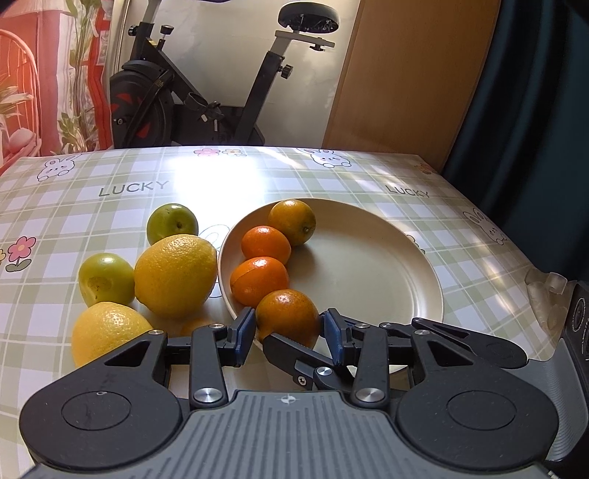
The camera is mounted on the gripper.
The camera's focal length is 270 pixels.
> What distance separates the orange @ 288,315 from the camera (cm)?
~13.5 cm
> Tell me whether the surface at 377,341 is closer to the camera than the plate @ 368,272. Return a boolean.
True
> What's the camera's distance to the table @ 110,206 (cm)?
~24.8 cm
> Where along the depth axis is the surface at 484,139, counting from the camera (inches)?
~17.8 in
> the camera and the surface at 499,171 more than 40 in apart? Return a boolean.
False
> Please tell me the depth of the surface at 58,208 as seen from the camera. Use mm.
~227 mm
